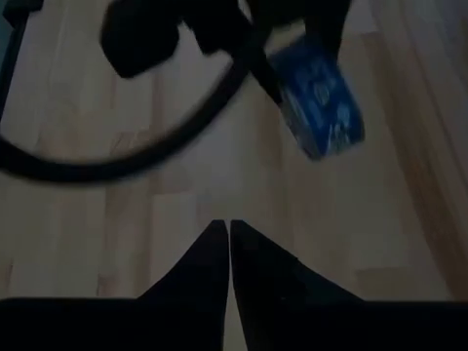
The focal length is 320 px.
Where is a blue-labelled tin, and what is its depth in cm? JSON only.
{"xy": [320, 107], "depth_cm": 18.9}
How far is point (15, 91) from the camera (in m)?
0.41
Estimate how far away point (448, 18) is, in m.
0.37
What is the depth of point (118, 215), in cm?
32.3
